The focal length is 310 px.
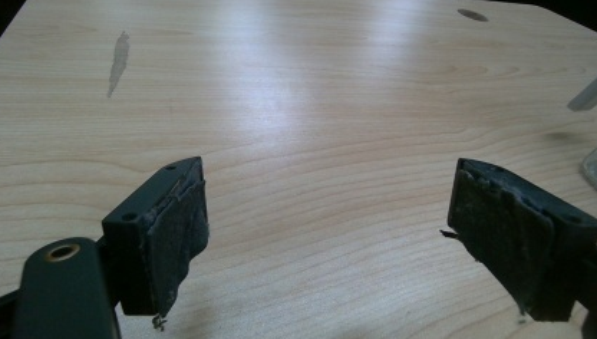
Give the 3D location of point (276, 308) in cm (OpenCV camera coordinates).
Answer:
(-0.8, 5.2, 11.6)

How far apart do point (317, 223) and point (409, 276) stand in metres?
0.046

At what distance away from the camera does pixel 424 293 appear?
0.132 metres

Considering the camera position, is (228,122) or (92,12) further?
(92,12)

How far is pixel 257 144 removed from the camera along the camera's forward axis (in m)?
0.179

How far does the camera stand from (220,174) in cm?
15.7

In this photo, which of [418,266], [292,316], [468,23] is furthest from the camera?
[468,23]

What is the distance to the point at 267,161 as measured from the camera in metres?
0.170

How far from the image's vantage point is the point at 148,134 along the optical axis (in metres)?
0.168

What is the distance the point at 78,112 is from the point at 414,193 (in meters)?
0.191

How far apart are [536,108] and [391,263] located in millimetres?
245

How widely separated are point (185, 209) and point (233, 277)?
0.167 feet

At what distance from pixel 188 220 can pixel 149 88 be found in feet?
0.476

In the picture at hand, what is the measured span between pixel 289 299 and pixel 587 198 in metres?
0.208

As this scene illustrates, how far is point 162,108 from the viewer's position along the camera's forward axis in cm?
18.6

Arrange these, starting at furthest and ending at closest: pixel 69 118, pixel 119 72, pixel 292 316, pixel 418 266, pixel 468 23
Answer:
pixel 468 23 > pixel 119 72 > pixel 69 118 > pixel 418 266 > pixel 292 316

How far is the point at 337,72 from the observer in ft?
0.853

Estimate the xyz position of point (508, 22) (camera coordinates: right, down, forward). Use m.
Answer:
(0.331, -0.232, 0.488)

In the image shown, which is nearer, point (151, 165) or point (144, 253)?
point (144, 253)

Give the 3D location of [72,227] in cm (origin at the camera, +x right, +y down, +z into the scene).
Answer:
(-9.0, 2.3, 12.3)

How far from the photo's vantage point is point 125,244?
65 millimetres

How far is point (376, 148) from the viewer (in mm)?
196

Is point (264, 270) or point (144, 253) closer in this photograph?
point (144, 253)
